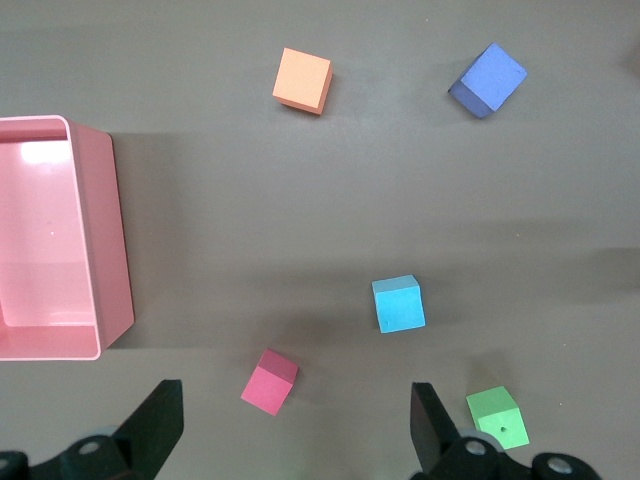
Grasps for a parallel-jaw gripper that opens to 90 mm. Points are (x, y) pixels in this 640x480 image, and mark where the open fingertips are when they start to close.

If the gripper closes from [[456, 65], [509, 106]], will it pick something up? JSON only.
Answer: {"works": true}

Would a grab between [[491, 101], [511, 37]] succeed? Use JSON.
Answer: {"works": false, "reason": "finger_hits_object"}

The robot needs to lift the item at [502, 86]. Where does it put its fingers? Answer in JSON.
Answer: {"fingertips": [[462, 61], [507, 104]]}

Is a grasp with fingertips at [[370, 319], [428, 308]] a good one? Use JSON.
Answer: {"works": true}

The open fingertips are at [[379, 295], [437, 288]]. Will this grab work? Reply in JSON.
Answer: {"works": false, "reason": "finger_hits_object"}

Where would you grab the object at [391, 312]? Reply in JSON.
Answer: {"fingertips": [[368, 307], [425, 297]]}

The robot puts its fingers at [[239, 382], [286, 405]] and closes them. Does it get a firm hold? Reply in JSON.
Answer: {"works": true}

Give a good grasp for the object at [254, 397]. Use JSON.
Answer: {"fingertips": [[247, 367], [293, 392]]}

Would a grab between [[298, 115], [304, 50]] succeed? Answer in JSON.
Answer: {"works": true}

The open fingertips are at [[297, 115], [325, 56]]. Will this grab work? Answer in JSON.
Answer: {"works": true}

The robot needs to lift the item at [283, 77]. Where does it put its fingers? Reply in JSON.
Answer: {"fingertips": [[274, 75], [332, 92]]}

